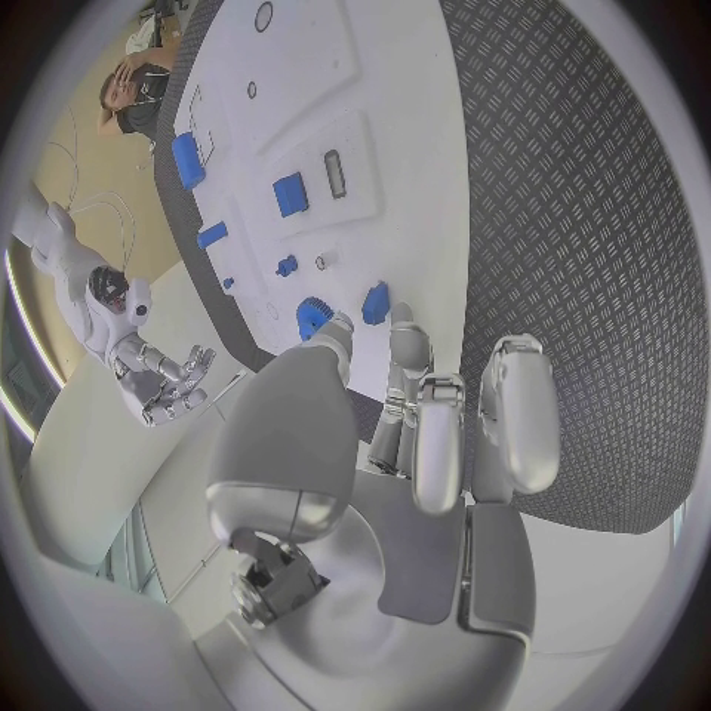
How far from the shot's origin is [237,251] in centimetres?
21.2

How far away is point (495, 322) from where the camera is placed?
112mm

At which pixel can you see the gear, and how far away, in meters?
(311,316), 0.197 meters

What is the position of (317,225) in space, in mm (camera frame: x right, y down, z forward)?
(-31, -79, 135)

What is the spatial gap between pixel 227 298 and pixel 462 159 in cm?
45.0

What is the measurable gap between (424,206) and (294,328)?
209mm

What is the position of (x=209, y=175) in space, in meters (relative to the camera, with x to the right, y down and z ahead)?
(-0.194, -0.189, 0.175)

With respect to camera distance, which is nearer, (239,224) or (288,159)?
(288,159)

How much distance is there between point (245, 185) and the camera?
155mm

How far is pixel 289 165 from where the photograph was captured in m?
0.116

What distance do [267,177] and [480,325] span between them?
0.626 feet

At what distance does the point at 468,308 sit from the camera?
4.66 inches

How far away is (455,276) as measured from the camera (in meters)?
0.110

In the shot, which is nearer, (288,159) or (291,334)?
(288,159)

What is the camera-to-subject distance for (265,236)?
18.1 cm

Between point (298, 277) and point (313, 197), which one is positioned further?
point (298, 277)

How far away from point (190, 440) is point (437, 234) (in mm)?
1686

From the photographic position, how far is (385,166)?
9.3 centimetres
